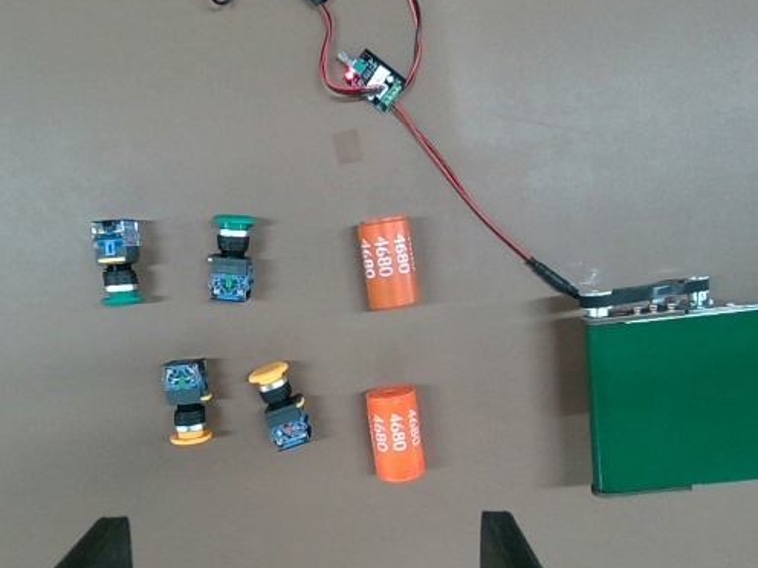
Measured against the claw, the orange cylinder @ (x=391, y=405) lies right.
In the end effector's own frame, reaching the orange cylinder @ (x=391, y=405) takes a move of 5.0 cm to the right, 6.1 cm down and 36.5 cm forward.
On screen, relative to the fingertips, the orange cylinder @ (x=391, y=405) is higher.
